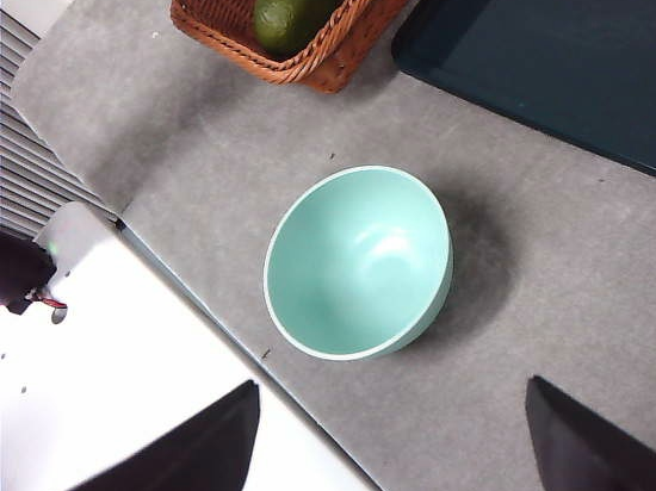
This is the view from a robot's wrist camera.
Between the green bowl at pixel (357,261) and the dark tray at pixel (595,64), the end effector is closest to the green bowl.
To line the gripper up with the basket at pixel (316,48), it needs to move 5cm left.
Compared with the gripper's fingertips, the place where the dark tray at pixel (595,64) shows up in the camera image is higher.
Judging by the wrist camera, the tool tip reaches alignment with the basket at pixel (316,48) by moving up.
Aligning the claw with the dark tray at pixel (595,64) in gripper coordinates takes 13cm right and 7cm up.
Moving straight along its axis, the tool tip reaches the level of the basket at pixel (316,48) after 30cm.
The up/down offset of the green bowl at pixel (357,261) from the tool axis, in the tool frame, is 6cm down.
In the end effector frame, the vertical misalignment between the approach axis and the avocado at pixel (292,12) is 10cm up.
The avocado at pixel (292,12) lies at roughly 42cm from the camera.
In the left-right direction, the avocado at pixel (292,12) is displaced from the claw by 8cm left.
